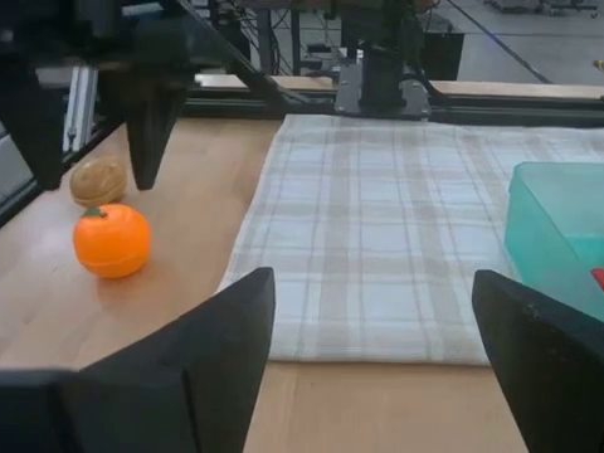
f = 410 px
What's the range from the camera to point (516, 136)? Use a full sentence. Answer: Looking through the camera, point (516, 136) is about 0.49 meters away.
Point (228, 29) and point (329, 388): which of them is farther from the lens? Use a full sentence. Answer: Given point (228, 29) and point (329, 388), the farther one from the lens is point (228, 29).
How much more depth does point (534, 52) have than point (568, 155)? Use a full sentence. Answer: Taking point (568, 155) as the reference, point (534, 52) is farther away by 3.07 meters.
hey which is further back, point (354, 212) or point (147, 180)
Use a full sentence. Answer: Of the pair point (354, 212) and point (147, 180), the one farther out is point (354, 212).
